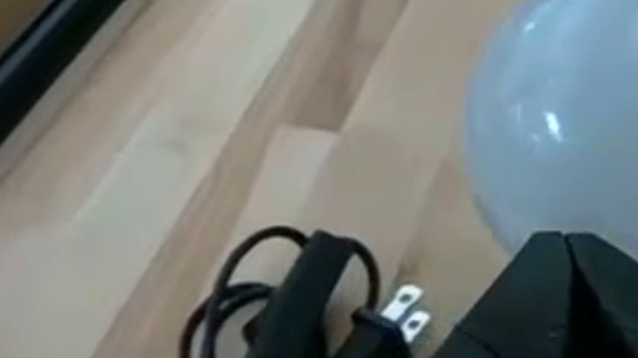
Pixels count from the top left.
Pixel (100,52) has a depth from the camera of 38.8 centimeters.
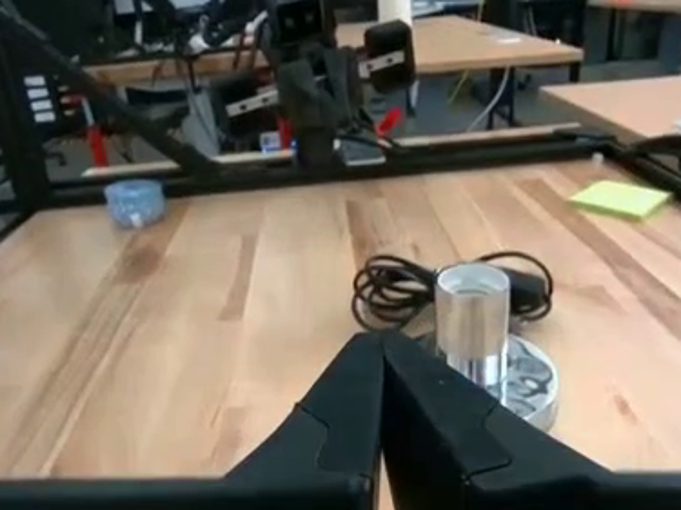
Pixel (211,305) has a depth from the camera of 47.2 centimeters.
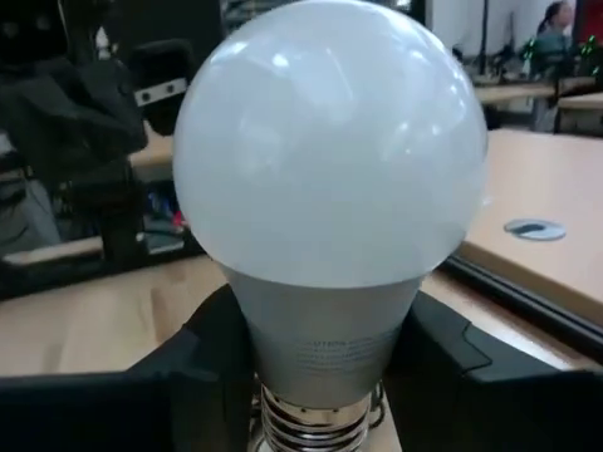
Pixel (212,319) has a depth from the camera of 7.8 centimeters.
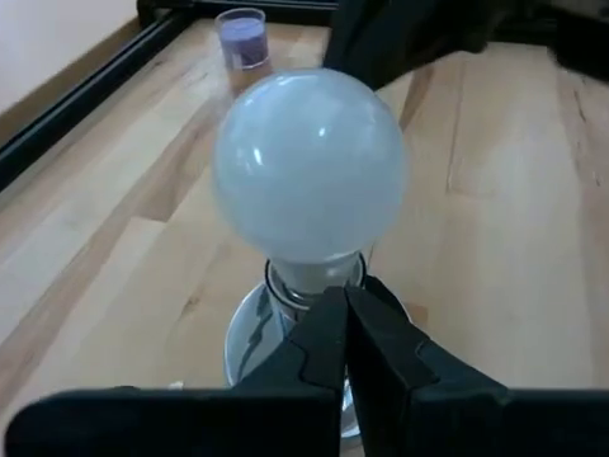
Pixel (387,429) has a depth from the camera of 6.8 centimeters.
